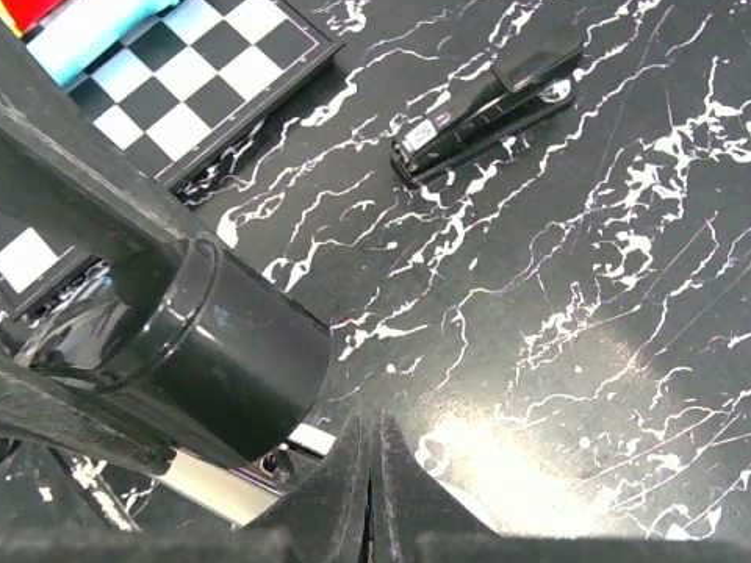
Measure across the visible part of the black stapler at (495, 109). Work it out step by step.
True size ≈ 15.0 cm
Endpoints: (409, 184), (581, 36)
Apparent size = √((581 − 409)² + (184 − 36)²) = 227 px
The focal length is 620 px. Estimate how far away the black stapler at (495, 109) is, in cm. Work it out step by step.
Depth = focal length × true size ÷ apparent size = 620 × 15.0 ÷ 227 = 41.0 cm
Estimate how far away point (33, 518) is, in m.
0.41
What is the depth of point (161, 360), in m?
0.08
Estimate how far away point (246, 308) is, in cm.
8.4
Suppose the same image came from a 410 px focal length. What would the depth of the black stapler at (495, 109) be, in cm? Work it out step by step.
Depth = focal length × true size ÷ apparent size = 410 × 15.0 ÷ 227 = 27.1 cm
